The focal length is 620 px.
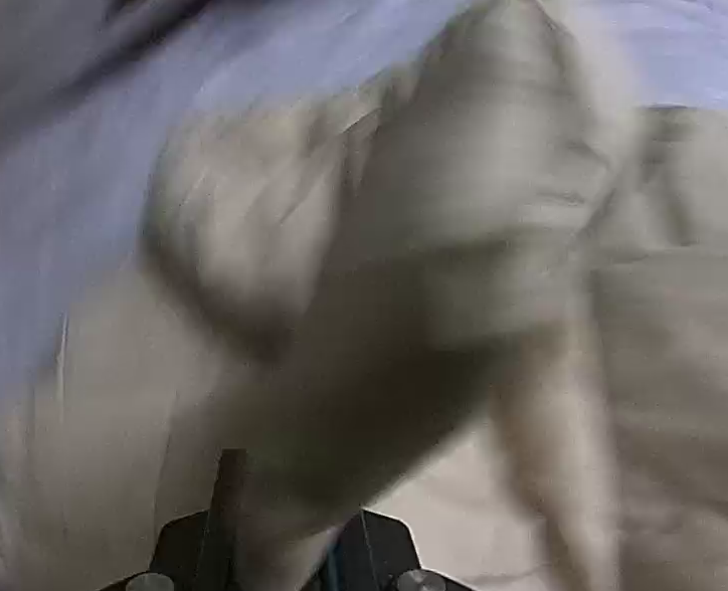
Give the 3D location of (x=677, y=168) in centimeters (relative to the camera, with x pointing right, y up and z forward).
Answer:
(11.0, 4.4, 19.0)

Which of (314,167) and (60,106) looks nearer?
(314,167)

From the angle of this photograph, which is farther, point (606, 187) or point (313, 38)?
point (313, 38)

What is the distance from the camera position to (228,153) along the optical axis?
27.2 centimetres

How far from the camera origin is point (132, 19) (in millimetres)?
473

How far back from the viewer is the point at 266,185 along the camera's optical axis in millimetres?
246

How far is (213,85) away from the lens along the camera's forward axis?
0.419 meters

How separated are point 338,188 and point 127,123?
0.964 ft

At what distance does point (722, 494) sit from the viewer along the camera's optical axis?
141mm

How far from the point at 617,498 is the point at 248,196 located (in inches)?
7.01

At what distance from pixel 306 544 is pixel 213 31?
473 mm

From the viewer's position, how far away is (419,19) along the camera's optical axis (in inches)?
13.99

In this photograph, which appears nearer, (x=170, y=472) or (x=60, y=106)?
(x=170, y=472)

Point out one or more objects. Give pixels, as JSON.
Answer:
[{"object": "jacket", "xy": [395, 289]}]

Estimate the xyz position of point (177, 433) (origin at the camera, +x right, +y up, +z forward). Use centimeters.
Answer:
(-7.4, -5.6, 23.3)

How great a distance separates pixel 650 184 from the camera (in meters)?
0.189

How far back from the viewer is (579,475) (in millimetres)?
151

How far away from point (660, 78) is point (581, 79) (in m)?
0.107
